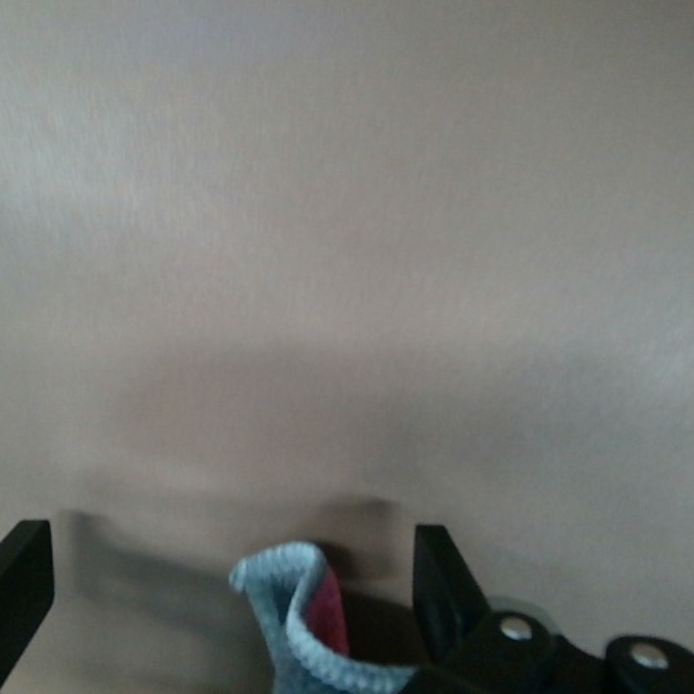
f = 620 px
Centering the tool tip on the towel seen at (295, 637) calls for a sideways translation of 14 millimetres right.
